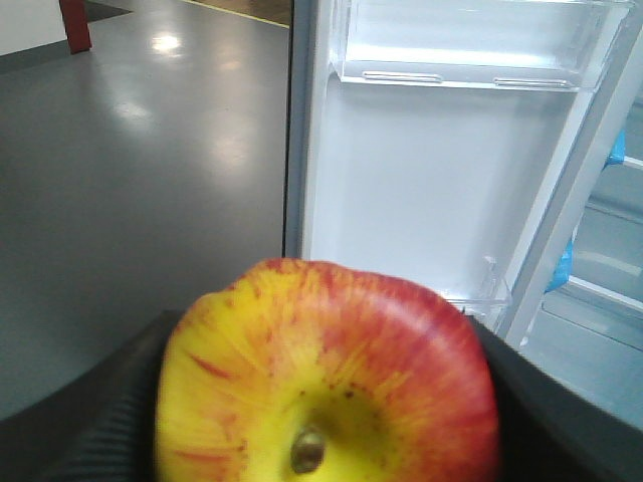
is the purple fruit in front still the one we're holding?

It's red and yellow, not purple.

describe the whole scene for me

A red and yellow apple is close to the camera at the bottom, in front of a blurry dark shape that is probably the gripper. Behind it is an open fridge with a white inner door and empty-looking door bins, and some light blue items show at the right edge. A smooth grey floor fills the left side.

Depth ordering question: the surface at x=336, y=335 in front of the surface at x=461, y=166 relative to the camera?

Yes

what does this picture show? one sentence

A red and yellow apple held up close to the camera, with an open white fridge door and a grey floor behind it.

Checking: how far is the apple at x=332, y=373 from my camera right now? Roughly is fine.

Roughly 9 cm

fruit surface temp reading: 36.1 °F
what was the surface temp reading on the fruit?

The fruit's surface temp reading was 36.1 °F.

